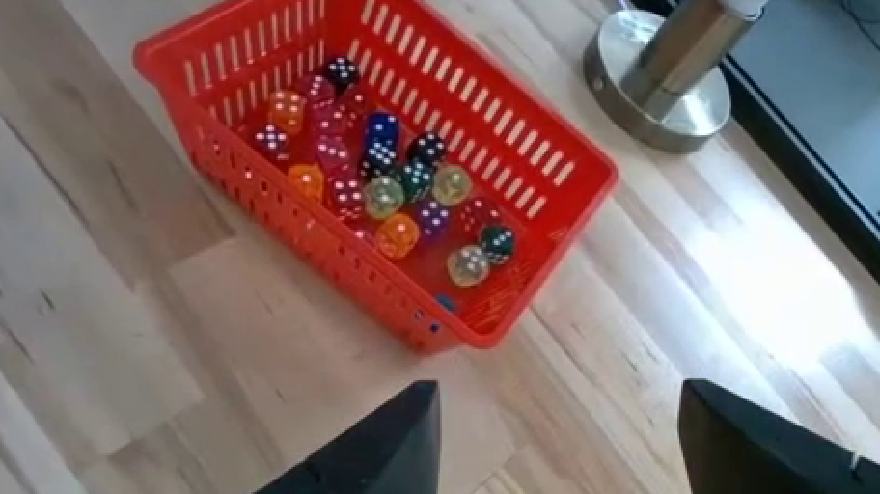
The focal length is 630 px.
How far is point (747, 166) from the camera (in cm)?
40.7
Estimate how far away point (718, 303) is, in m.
0.34
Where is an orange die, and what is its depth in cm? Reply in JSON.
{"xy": [396, 236], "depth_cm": 26.3}
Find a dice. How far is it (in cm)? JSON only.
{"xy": [340, 72], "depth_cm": 28.1}
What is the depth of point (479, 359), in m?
0.27
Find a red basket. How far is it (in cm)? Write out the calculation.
Pixel: (332, 8)
Edges: (281, 237), (456, 31)
Size in pixels = √((456 − 281)² + (237 − 31)²) = 270 px
Physical size ≈ 11.3 cm
Depth = focal length × physical size ÷ size in pixels = 630 × 11.3 ÷ 270 = 26.4 cm
